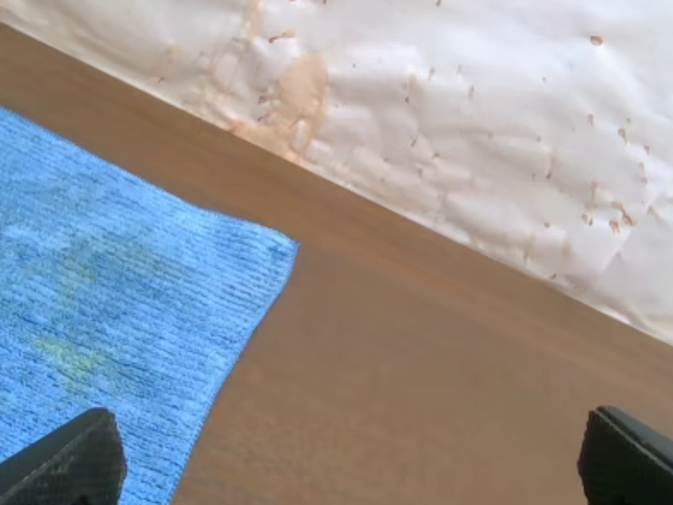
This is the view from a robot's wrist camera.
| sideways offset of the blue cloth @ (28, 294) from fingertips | Left: 19.0 centimetres. |
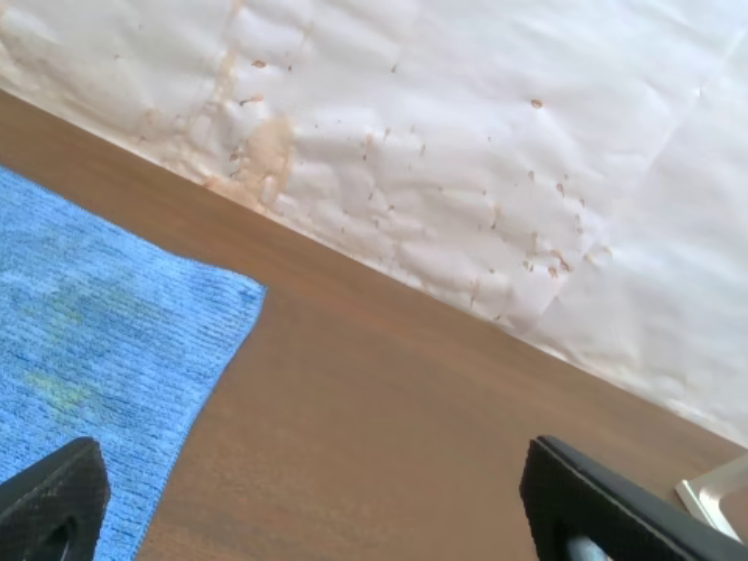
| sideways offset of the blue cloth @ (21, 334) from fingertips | Left: 19.0 centimetres. |
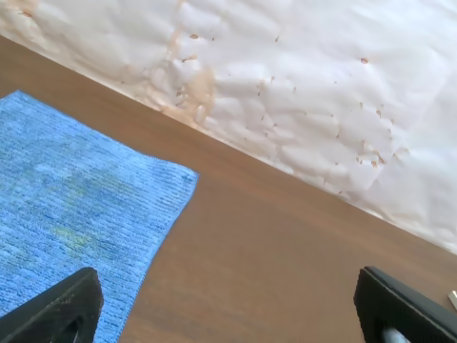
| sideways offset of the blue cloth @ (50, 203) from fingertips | Left: 18.7 centimetres. |
